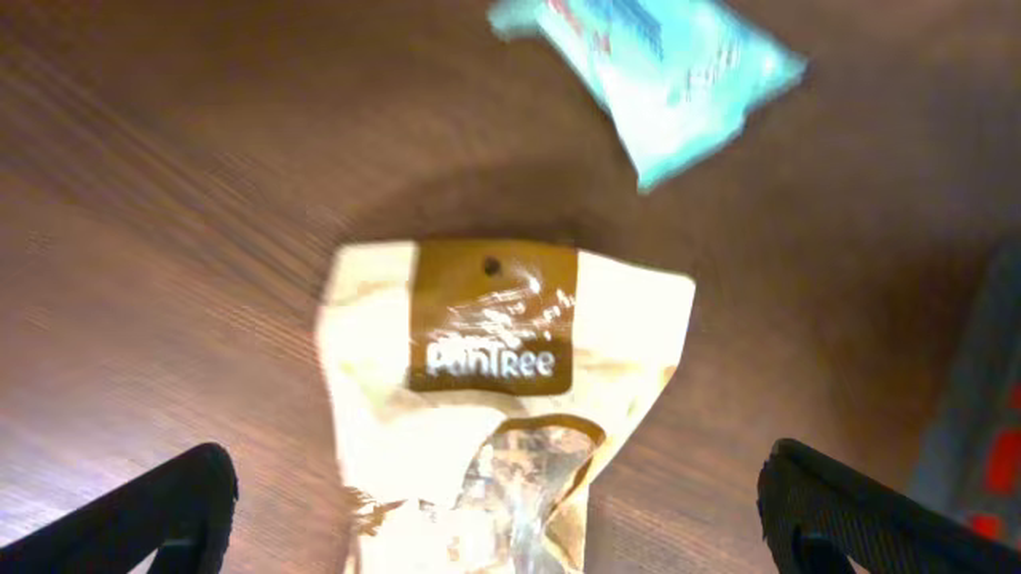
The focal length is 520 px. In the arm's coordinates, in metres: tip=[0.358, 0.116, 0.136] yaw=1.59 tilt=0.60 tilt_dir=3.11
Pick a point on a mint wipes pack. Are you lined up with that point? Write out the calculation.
Mint wipes pack: pixel (675, 62)
Spot straight below the gripper: (495, 407)
Offset right in the image ~ 0.077 m
Offset up in the image ~ 0.154 m
Image right, in the arm's axes = (cos(yaw), sin(yaw)) = (cos(1.59), sin(1.59)) = (-0.019, 1.000)
Image up, in the arm's axes = (-sin(yaw), cos(yaw)) = (-1.000, -0.019)
Move = offset right * image right + offset up * image up = 0.077 * (-0.019, 1.000) + 0.154 * (-1.000, -0.019) = (-0.155, 0.074) m
New position = tip + move = (0.358, 0.116) + (-0.155, 0.074) = (0.203, 0.190) m
Length of the move = sqrt((-0.155)**2 + 0.074**2) = 0.172 m
Lined up (within 0.02 m)? 0.172 >= 0.02, so no
